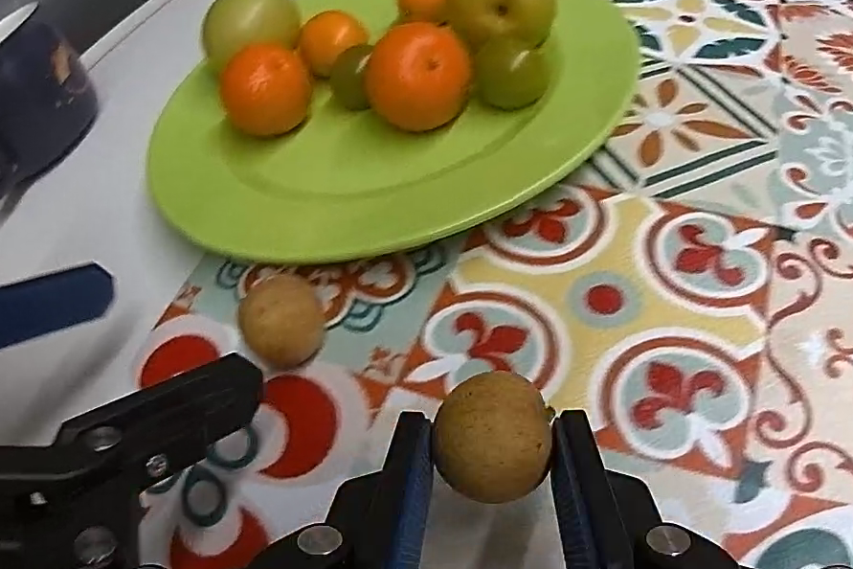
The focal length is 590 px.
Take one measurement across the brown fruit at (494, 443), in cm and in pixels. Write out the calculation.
True size ≈ 2.7 cm
Opposite edges: (494, 371), (494, 504)
Size in the image = 504 − 371 = 133 px
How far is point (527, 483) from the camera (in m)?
0.110
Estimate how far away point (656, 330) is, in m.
0.167
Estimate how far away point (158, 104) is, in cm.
29.5
